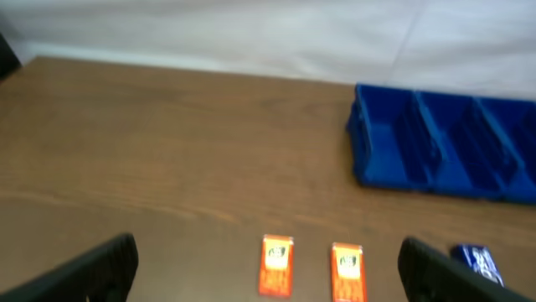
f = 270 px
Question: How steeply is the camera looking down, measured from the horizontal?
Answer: about 48 deg

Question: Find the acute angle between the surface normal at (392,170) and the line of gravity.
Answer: about 2 deg

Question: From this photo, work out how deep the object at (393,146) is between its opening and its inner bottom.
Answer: about 7.9 centimetres

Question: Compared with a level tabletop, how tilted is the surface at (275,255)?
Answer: about 4 deg

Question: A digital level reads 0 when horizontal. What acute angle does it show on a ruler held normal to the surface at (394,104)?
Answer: about 3 deg

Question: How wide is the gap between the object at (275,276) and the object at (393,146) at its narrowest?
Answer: about 13.4 centimetres

